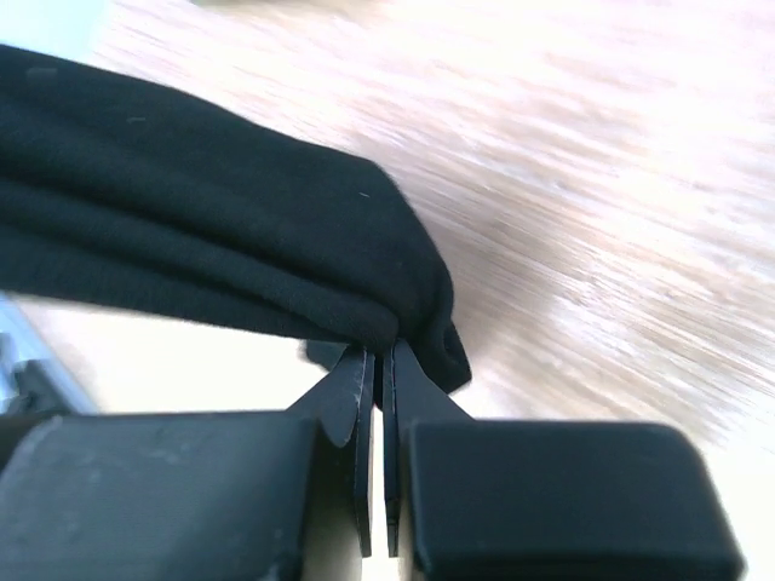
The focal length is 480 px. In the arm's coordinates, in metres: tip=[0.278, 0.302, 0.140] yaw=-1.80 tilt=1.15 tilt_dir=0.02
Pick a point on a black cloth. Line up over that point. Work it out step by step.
Black cloth: pixel (149, 200)
Going straight down, the gripper lands at: (380, 347)
Gap right in the picture ≈ -0.043 m
Gap up in the picture ≈ 0.037 m
Picture right, in the arm's axes = (cos(yaw), sin(yaw)) = (cos(-1.80), sin(-1.80)) = (-0.227, -0.974)
Picture up, in the arm's axes = (-sin(yaw), cos(yaw)) = (0.974, -0.227)
Move = gap right × picture right + gap up × picture up = -0.043 × (-0.227, -0.974) + 0.037 × (0.974, -0.227) = (0.046, 0.033) m
New position = tip + move = (0.278, 0.302) + (0.046, 0.033) = (0.324, 0.335) m
Length of the move = √(0.046² + 0.033²) = 0.057 m
Already lined up (within 0.02 m)? 0.057 ≥ 0.02, so no
